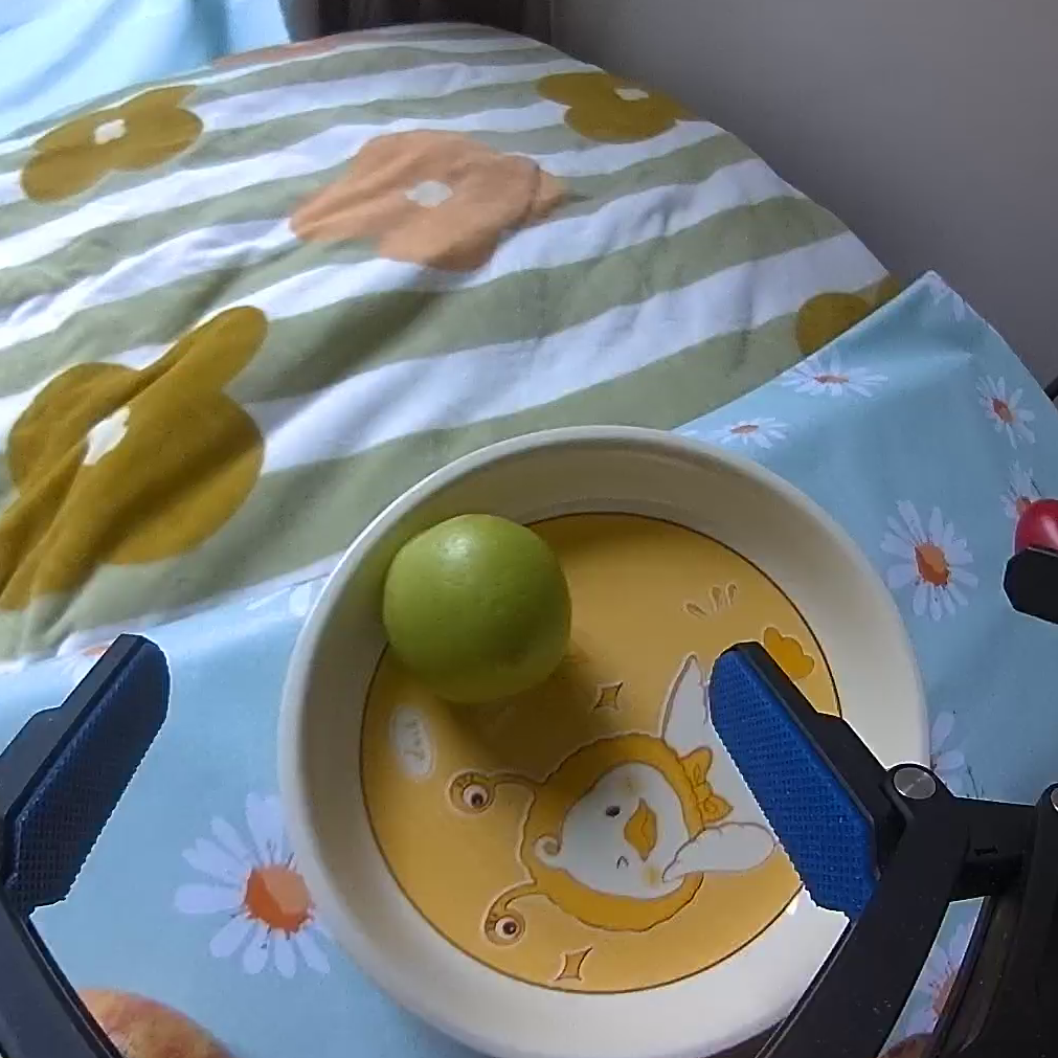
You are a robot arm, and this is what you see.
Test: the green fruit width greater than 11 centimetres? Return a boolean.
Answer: false
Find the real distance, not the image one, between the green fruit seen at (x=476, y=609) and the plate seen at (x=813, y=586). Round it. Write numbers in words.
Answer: thirteen centimetres
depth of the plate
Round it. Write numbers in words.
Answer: twenty centimetres
